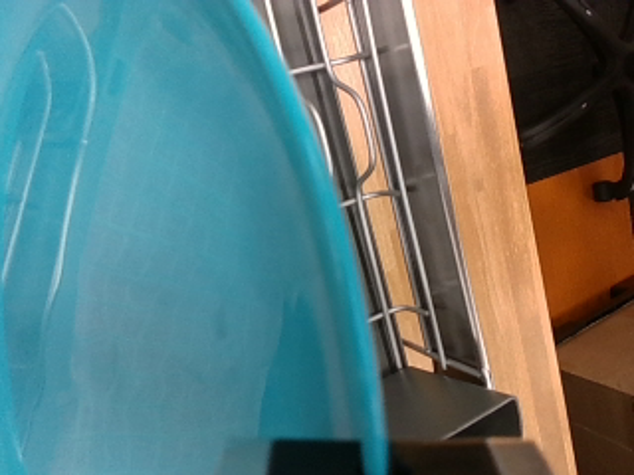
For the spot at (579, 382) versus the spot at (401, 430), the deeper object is the spot at (579, 382).
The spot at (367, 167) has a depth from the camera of 42.3 cm.
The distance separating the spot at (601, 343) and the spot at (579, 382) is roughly 16.9 cm.
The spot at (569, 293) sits 157.1 cm from the camera.
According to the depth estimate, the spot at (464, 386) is 39.9 cm from the camera.
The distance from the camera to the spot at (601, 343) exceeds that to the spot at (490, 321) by 83.6 cm.
